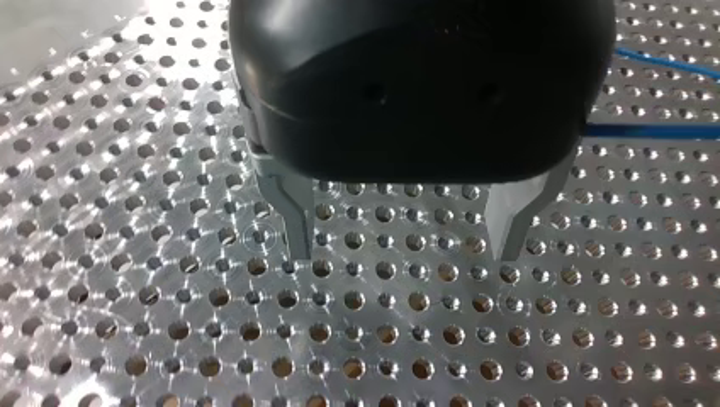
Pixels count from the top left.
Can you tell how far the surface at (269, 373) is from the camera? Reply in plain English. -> Maybe 20.6 cm.
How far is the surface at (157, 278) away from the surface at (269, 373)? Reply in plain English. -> It's about 6.3 cm.
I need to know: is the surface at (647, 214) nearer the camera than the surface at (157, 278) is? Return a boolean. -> False
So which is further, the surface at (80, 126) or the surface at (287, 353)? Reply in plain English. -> That would be the surface at (80, 126).
